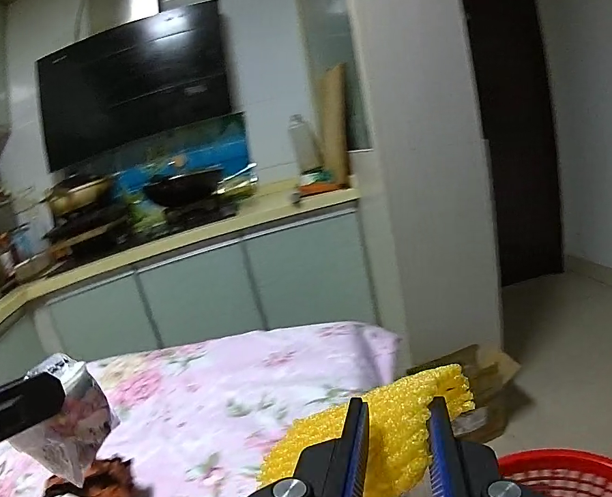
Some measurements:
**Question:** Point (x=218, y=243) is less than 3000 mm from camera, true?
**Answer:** yes

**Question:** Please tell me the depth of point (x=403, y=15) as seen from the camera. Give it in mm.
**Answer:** 983 mm

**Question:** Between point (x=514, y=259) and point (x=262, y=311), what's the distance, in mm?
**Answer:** 1542 mm

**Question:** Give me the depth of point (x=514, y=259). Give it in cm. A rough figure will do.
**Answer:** 217 cm

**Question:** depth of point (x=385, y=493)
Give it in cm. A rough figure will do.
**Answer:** 10 cm

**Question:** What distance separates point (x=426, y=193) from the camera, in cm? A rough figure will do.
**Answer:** 109 cm

